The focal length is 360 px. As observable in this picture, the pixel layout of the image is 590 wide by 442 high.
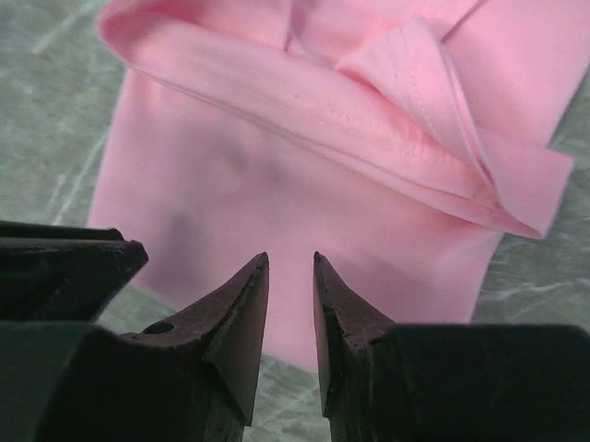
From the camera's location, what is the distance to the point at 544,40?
16.5cm

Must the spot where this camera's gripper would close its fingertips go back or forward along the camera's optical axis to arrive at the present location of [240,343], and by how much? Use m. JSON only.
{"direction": "back", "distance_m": 0.057}

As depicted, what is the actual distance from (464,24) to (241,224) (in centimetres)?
15.4

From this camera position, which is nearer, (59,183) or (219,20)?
(219,20)

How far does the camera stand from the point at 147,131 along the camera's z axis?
22.2 cm

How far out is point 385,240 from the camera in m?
0.19

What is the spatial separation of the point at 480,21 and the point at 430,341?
0.620 feet

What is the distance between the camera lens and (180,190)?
0.22 m

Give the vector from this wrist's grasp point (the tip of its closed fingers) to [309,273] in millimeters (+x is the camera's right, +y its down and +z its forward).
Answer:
(9, 12, 56)

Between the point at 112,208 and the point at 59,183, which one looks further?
the point at 59,183

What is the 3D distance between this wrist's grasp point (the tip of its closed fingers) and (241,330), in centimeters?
5.7

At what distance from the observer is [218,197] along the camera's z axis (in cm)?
21.3

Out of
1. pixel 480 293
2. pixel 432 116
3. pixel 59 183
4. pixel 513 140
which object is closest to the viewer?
pixel 432 116

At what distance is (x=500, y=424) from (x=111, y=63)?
0.27m

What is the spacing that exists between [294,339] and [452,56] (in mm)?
171

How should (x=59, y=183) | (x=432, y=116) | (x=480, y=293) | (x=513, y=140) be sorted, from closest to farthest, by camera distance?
(x=432, y=116)
(x=513, y=140)
(x=480, y=293)
(x=59, y=183)

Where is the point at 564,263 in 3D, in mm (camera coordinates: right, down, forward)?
(130, 22, 177)

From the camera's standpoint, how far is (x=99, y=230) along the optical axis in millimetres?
185

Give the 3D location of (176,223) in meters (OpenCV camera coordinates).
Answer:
(-0.077, 0.003, 0.221)

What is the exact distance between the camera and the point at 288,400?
23.3cm

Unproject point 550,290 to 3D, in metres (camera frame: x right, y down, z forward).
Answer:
(0.125, 0.036, 0.181)

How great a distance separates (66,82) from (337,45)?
0.609 feet

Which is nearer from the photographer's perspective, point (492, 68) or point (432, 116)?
point (432, 116)

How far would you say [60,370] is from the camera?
0.103 feet

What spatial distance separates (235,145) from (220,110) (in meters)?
0.02

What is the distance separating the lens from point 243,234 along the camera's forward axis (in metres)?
0.21

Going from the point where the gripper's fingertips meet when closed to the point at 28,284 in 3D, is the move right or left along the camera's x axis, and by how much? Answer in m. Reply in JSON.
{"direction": "left", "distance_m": 0.099}
